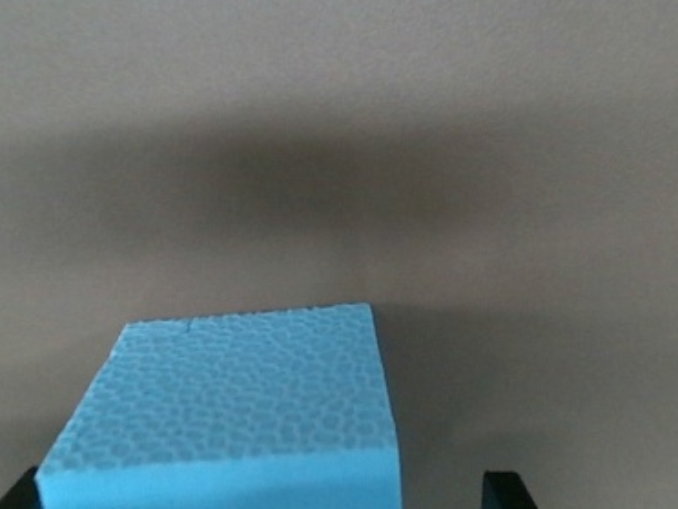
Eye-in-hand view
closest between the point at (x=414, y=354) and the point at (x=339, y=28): the point at (x=339, y=28)
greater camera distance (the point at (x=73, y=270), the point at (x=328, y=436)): the point at (x=73, y=270)
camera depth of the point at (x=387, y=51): 15.2 cm
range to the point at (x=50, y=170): 15.8 cm
